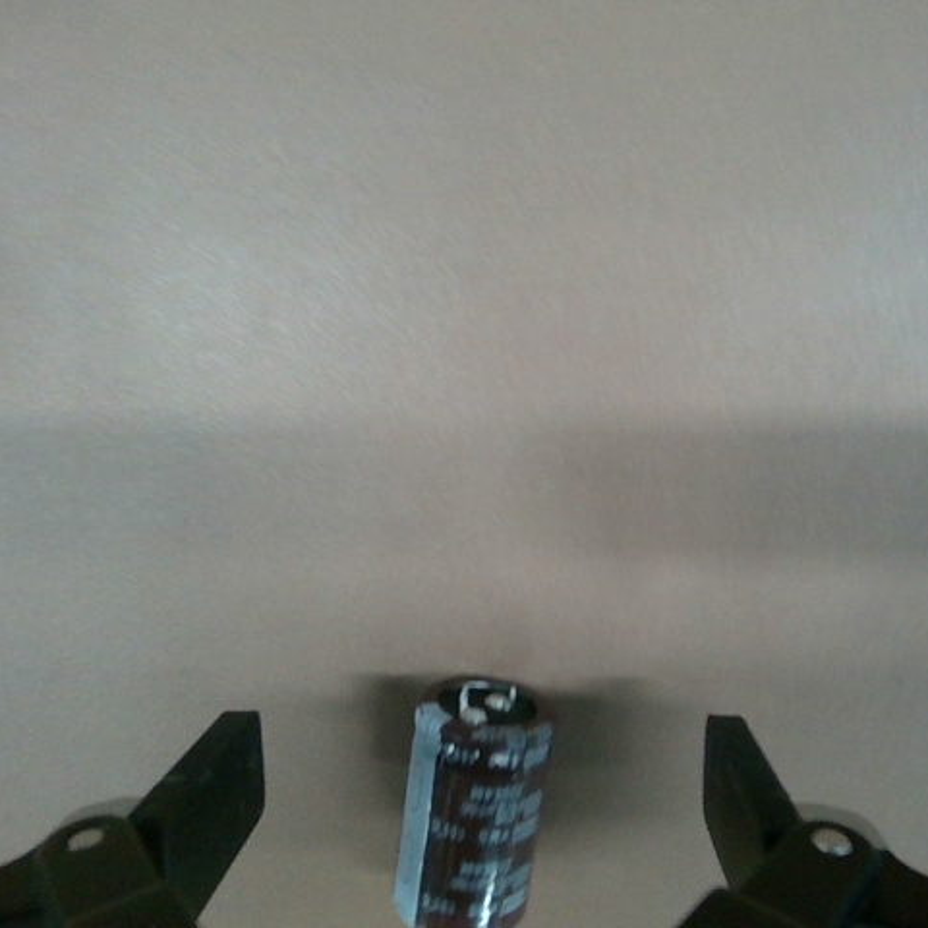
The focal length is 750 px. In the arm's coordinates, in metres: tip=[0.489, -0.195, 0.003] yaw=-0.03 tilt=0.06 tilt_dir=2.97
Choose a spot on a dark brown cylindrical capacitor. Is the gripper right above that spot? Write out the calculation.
Dark brown cylindrical capacitor: at (482, 735)
Where the gripper would land: (483, 755)
Offset right in the picture ≈ 0.003 m
Offset up in the picture ≈ 0.012 m
Picture right, in the arm's axes = (cos(yaw), sin(yaw)) = (cos(-0.03), sin(-0.03)) = (1.000, -0.030)
Picture up, in the arm's axes = (-sin(yaw), cos(yaw)) = (0.030, 1.000)
Move = offset right × picture right + offset up × picture up = 0.003 × (1.000, -0.030) + 0.012 × (0.030, 1.000) = (0.003, 0.012) m
Target = tip + move = (0.489, -0.195) + (0.003, 0.012) = (0.492, -0.183) m
Distance to move = √(0.003² + 0.012²) = 0.012 m
Lined up (within 0.02 m)? 0.012 < 0.02, so yes
